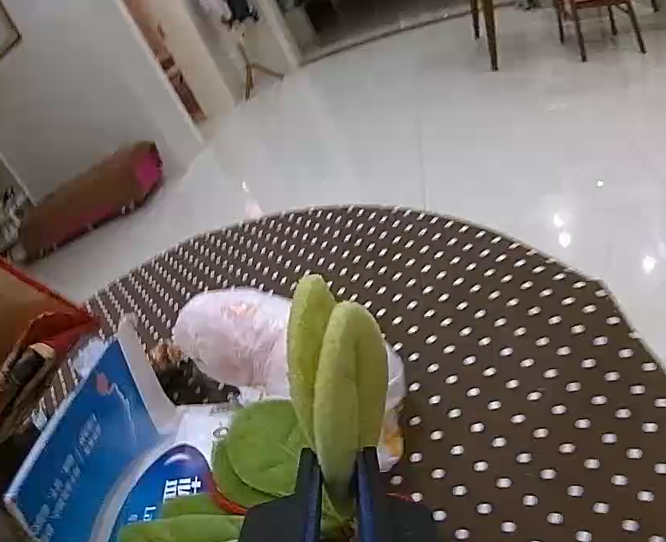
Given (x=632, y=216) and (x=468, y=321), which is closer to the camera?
(x=468, y=321)

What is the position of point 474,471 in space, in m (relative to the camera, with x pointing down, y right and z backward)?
(0.070, 0.051, -0.161)

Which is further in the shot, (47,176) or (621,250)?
(47,176)

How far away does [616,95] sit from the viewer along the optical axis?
6.173ft

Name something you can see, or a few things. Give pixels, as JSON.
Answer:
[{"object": "pink-white bag", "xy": [232, 334]}]

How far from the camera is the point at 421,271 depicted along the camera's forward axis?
261mm

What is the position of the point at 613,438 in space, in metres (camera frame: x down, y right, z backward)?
(0.056, 0.100, -0.147)

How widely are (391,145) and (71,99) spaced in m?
2.25

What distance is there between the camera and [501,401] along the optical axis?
0.18m

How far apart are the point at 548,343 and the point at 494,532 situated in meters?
0.09

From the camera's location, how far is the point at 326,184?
2.14 m

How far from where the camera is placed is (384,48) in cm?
384.7

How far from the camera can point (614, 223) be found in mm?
1277

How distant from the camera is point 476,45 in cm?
306.4

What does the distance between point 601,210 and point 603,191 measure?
105 millimetres

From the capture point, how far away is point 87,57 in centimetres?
276.9

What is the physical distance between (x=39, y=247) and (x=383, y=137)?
262.3cm

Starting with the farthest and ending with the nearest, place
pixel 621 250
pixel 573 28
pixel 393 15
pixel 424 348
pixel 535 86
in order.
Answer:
pixel 393 15 > pixel 573 28 > pixel 535 86 > pixel 621 250 > pixel 424 348
